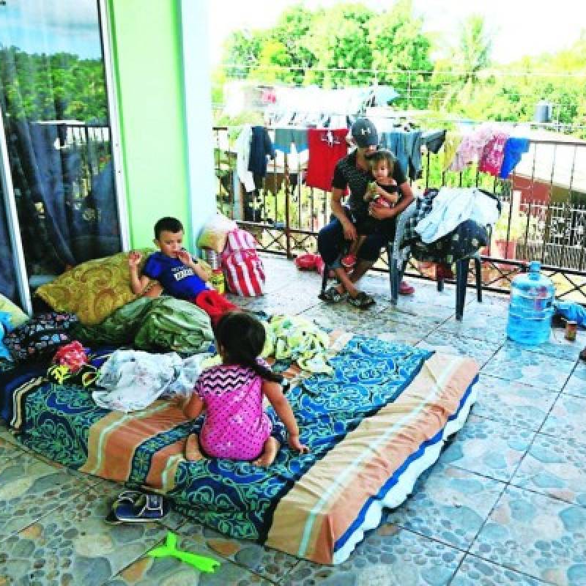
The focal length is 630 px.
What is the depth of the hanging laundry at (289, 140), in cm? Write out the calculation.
Edge pixels: (272, 140), (307, 140)
Actual size across the view ~ 30.8 cm
Size in pixels = 307 - 272 = 35 px
Depth = focal length * actual size / size in pixels = 630 * 30.8 / 35 = 554.4 cm
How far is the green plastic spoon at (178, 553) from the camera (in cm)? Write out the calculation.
Edge pixels: (154, 547), (219, 566)
Actual size across the view ~ 22.0 cm
Size in pixels = sqrt((219 - 154)**2 + (566 - 547)**2) = 68 px
Depth = focal length * actual size / size in pixels = 630 * 22.0 / 68 = 203.8 cm
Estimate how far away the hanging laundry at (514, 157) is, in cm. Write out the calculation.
Edge pixels: (514, 136), (506, 178)
Actual size across the view ~ 31.1 cm
Size in pixels = sqrt((514 - 506)**2 + (178 - 136)**2) = 43 px
Depth = focal length * actual size / size in pixels = 630 * 31.1 / 43 = 455.7 cm
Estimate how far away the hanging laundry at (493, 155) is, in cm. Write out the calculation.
Edge pixels: (498, 129), (488, 174)
Actual size across the view ~ 33.6 cm
Size in pixels = sqrt((498 - 488)**2 + (174 - 129)**2) = 46 px
Depth = focal length * actual size / size in pixels = 630 * 33.6 / 46 = 460.2 cm
